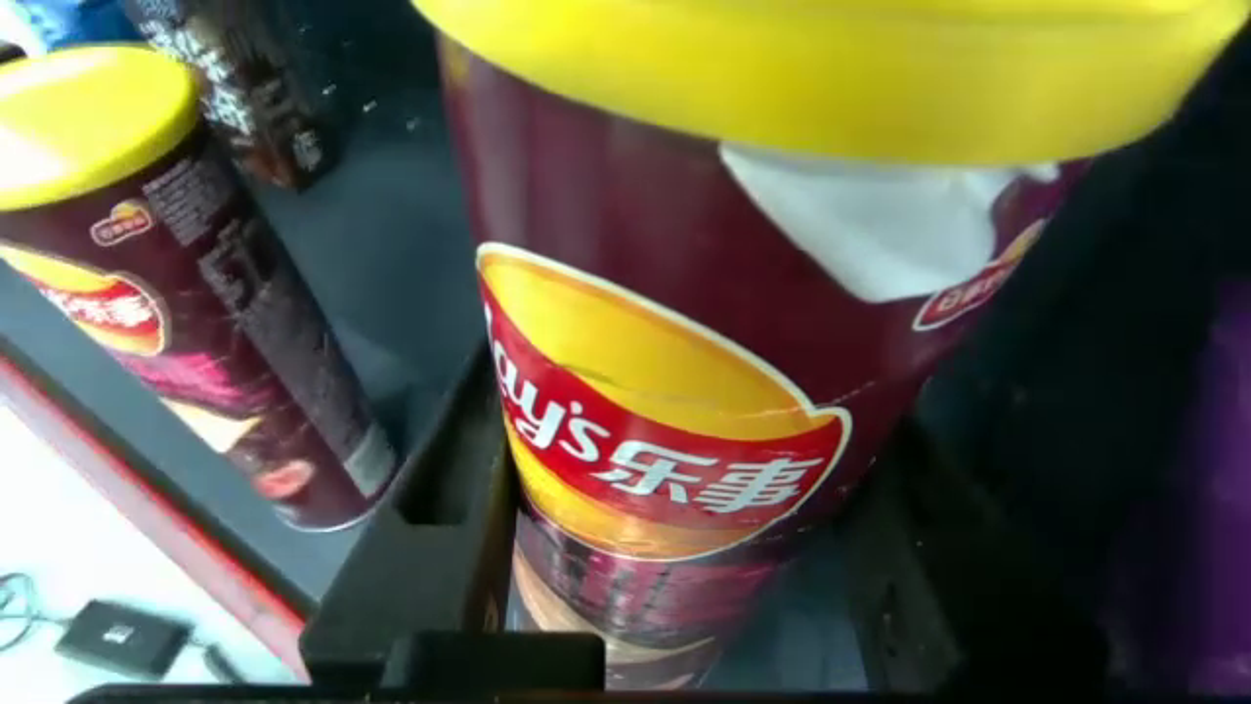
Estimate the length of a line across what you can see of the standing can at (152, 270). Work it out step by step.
Actual size ≈ 20.9 cm
Endpoints: (39, 60), (289, 523)
Apparent size = √((289 − 39)² + (523 − 60)²) = 526 px
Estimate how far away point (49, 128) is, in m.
0.16
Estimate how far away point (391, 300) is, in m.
0.43
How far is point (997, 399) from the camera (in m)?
0.33
